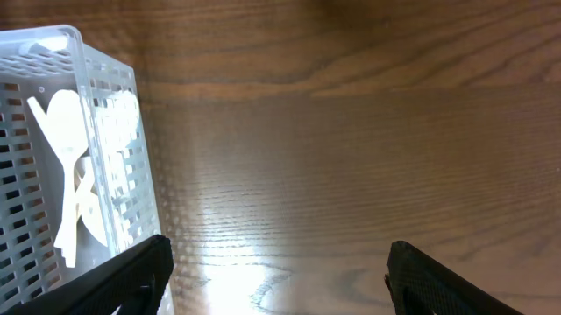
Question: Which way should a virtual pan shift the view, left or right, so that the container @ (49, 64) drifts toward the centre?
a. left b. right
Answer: a. left

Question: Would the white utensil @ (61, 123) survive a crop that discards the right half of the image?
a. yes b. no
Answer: a. yes

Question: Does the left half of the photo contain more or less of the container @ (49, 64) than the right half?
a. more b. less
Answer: a. more

